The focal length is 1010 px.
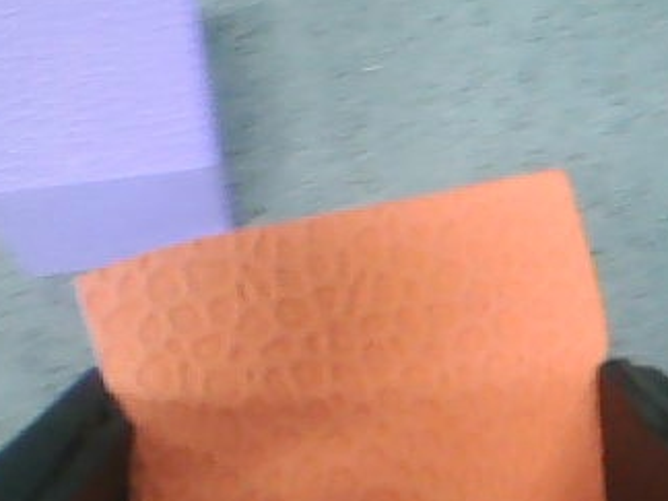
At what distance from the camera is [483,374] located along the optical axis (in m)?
0.112

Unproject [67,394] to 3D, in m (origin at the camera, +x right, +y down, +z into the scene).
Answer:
(-0.028, 0.015, 0.109)

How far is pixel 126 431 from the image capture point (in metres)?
0.105

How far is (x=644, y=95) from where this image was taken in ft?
1.038

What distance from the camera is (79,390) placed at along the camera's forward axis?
10.9cm

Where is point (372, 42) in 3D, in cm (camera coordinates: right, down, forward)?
(1.2, -6.7, 32.3)

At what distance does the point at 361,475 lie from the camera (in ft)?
0.356

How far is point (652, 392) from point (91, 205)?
0.580 feet

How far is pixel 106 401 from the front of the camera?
10.8 cm

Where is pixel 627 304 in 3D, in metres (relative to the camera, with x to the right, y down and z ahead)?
(0.085, 0.016, 0.293)

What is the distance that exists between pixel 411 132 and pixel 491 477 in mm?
211

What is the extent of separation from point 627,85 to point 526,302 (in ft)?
0.733

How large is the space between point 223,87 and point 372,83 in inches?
1.84

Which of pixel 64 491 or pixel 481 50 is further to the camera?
pixel 481 50

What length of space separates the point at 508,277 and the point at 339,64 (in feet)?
0.707

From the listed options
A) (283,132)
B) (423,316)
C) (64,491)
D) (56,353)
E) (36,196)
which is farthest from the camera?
(283,132)

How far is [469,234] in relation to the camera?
116 mm

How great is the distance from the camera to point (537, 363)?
0.113 meters

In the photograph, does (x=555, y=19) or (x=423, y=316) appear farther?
(x=555, y=19)

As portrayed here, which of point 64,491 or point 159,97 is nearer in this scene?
point 64,491

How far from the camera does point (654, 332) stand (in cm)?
28.9

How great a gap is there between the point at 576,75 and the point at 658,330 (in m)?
0.086

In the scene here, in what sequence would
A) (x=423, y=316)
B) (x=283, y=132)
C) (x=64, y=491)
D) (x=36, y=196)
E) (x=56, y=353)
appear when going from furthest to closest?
1. (x=283, y=132)
2. (x=56, y=353)
3. (x=36, y=196)
4. (x=423, y=316)
5. (x=64, y=491)
